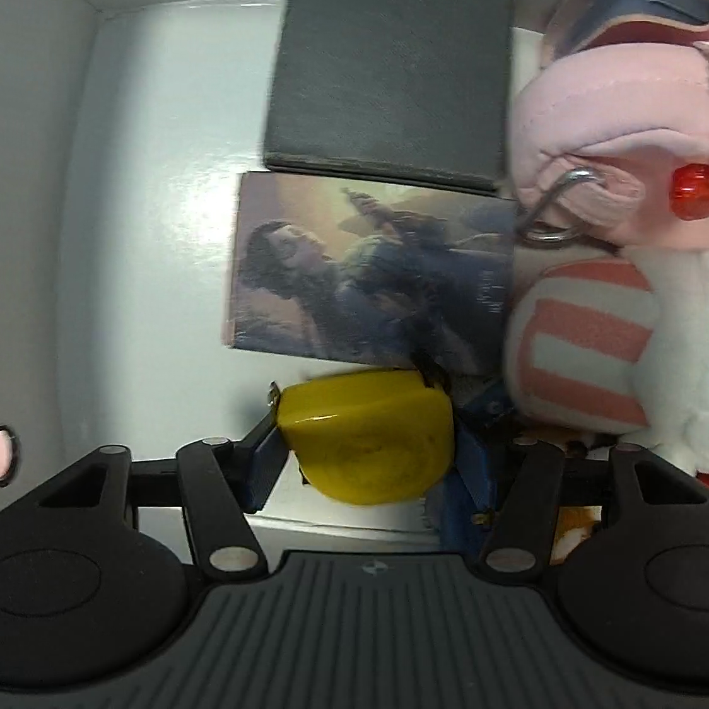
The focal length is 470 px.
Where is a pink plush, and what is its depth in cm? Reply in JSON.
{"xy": [656, 142], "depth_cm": 7.8}
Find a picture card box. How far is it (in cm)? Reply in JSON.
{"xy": [373, 274], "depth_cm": 13.2}
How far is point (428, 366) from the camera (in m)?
0.13
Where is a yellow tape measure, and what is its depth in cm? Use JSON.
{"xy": [366, 426], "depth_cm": 12.3}
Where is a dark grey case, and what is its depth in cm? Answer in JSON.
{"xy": [392, 72], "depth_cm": 12.3}
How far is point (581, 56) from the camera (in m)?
0.09
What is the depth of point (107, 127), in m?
0.15
